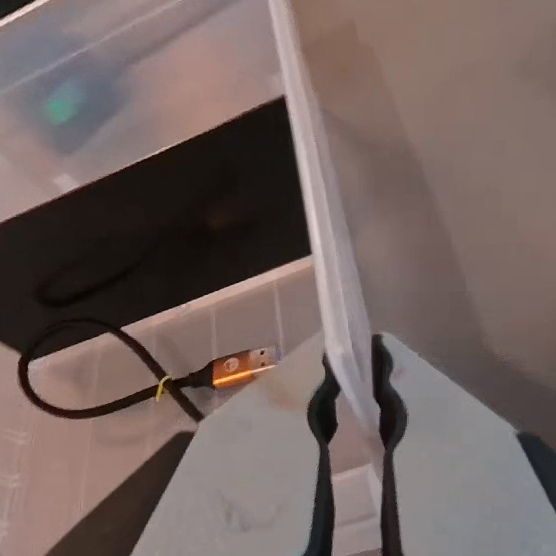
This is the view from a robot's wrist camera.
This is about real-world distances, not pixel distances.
Between pixel (20, 102) and pixel (384, 93), the distance is 20.3 centimeters.
Measured point to point, pixel (378, 446) and pixel (368, 33) are 33.2 centimeters apart.
The camera sees pixel (408, 178) at a depth of 27.2 centimeters.
Of the two, pixel (311, 549) and pixel (20, 102), the farther is pixel (20, 102).
The camera sees pixel (368, 33) at a depth of 38.0 centimeters.
